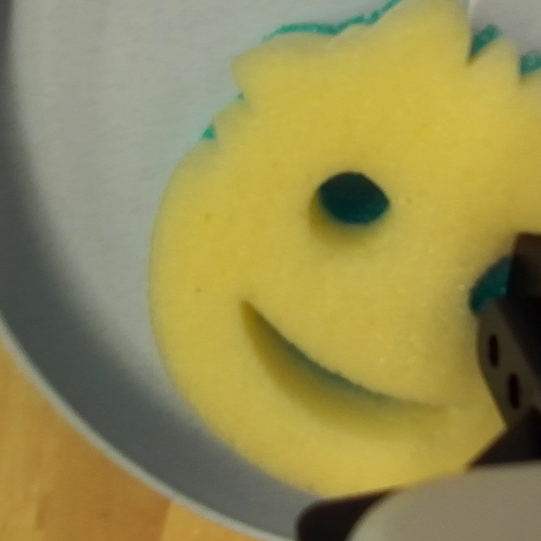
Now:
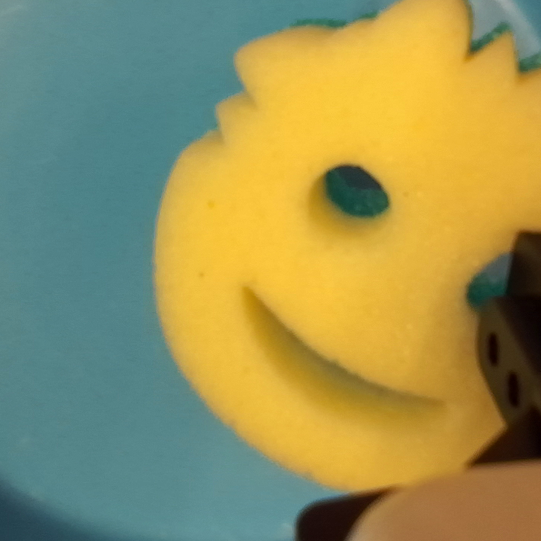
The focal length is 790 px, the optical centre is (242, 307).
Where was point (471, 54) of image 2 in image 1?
moved
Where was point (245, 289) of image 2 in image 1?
moved
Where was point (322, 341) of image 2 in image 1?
moved
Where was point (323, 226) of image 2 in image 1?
moved
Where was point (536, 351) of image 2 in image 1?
on the gripper
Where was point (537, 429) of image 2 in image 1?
on the gripper
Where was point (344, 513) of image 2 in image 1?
on the gripper
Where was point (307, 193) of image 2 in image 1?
moved
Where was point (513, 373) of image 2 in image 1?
on the gripper
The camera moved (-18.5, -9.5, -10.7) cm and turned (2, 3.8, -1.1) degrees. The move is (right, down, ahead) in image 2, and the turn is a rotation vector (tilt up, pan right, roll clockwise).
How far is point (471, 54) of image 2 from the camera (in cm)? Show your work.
In image 1: it moved, so can't triangulate
Estimated depth ≈ 14.2 cm
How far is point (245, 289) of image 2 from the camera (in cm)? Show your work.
In image 1: it moved, so can't triangulate
Estimated depth ≈ 16.1 cm
